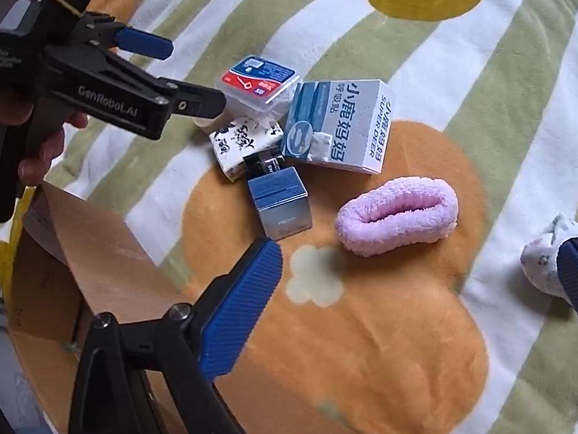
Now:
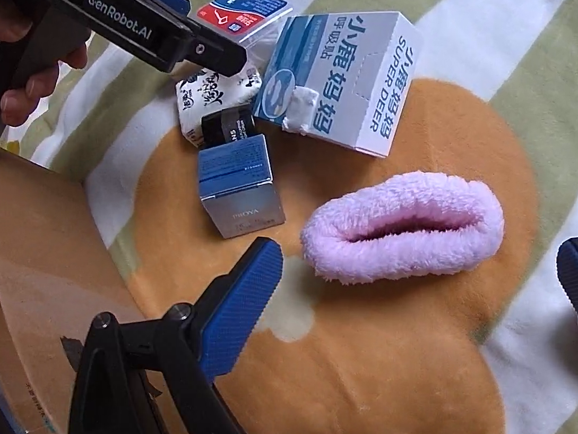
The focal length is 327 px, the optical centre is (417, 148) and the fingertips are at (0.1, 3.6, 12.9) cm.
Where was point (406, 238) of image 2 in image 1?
[401, 215]
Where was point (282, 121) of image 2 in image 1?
[306, 156]
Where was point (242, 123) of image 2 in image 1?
[275, 160]
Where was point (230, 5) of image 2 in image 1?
[248, 72]
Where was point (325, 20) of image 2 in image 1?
[329, 86]
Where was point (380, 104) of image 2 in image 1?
[374, 140]
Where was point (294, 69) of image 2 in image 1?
[310, 120]
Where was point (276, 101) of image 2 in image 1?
[299, 143]
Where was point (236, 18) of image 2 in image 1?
[259, 84]
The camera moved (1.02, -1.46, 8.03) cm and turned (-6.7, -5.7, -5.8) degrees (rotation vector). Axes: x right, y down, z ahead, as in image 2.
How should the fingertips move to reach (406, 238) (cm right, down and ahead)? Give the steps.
Match in image 1: (401, 215)
Lens distortion: small
Without the rotation = (401, 215) rotated by (6.7, 5.7, 5.8) degrees = (429, 176)
Disparity in y = 176 - 238 = -62 px
Pixels from centre = 176 - 148 = 28 px
Depth = (focal length * move down - pixels from centre * move ahead) / disparity = (327 * (-1.46) - 28 * 8.03) / (-62) = (-477.42 - 224.84) / (-62) = -702.26 / (-62) = 11.3 cm
Right of the camera = (x - centre x) * depth / focal length = (406 - 417) * 11.3 / 327 = -0.4 cm
Down from the camera = (y - centre y) * depth / focal length = (238 - 148) * 11.3 / 327 = 3.1 cm
Offset = (right, down, depth) - fingertips = (-0.4, 3.1, 11.3) - (0.1, 3.6, 12.9) = (-0.5, -0.5, -1.6) cm
If I closed now, would that point be between the fingertips? yes
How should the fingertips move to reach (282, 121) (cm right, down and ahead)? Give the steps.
Match in image 1: (306, 156)
Lens distortion: small
Without the rotation = (306, 156) rotated by (6.7, 5.7, 5.8) degrees = (342, 109)
Disparity in x = 342 - 282 = 60 px
Pixels from centre = 342 - 417 = -75 px
Depth = (focal length * move right - pixels from centre * move ahead) / disparity = (327 * 1.02 - (-75) * 8.03) / 60 = (333.54 - (-602.25)) / 60 = 935.79 / 60 = 15.6 cm
Right of the camera ~ -6.9 cm
Down from the camera ~ -1.4 cm
Offset = (right, down, depth) - fingertips = (-6.9, -1.4, 15.6) - (0.1, 3.6, 12.9) = (-7.0, -5.0, 2.7) cm
If I closed now, would that point be between the fingertips? no
